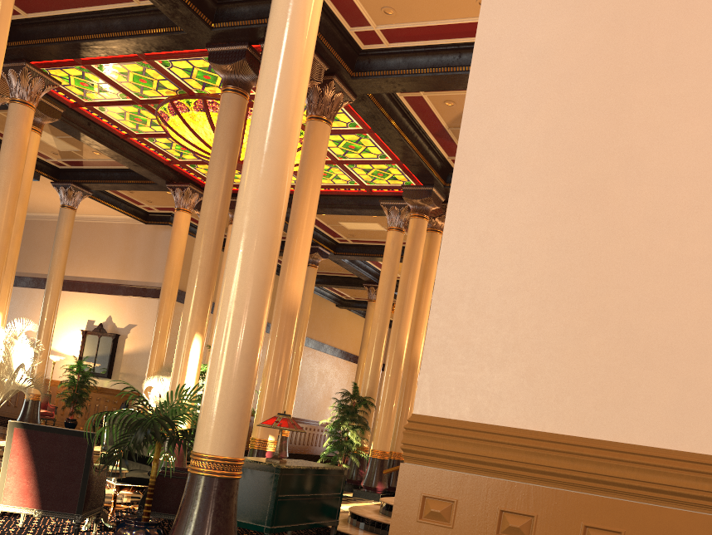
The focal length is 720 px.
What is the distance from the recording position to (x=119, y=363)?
21.0 m

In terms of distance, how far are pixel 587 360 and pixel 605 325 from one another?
0.15 metres

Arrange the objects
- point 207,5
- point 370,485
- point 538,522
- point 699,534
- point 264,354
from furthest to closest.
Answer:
point 264,354 > point 370,485 > point 207,5 > point 538,522 > point 699,534

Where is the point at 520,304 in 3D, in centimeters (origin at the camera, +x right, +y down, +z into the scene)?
(64, 14, 279)

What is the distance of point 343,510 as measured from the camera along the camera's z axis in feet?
34.4

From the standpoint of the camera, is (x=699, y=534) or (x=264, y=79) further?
(x=264, y=79)

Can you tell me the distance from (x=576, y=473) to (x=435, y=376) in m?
0.68

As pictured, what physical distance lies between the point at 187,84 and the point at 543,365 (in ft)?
35.2

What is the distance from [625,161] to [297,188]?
25.8 ft

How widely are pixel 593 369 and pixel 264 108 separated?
11.4 ft

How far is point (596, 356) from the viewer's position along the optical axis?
8.56 feet

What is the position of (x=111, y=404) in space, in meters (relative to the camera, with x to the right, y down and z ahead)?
(-6.91, 3.90, 20.70)

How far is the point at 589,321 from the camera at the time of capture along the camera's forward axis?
266 centimetres

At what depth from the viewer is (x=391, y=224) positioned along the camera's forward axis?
15108 millimetres

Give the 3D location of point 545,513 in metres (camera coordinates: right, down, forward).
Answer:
(0.71, 0.89, 2.51)

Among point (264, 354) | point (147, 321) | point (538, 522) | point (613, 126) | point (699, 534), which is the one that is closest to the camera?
point (699, 534)

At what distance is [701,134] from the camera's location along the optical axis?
268cm

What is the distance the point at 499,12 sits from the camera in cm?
318

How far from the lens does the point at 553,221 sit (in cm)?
283

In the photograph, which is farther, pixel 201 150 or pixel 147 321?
pixel 147 321

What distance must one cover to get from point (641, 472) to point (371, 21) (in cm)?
813

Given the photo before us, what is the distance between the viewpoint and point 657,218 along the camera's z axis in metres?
2.66

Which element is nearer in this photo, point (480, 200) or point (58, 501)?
point (480, 200)
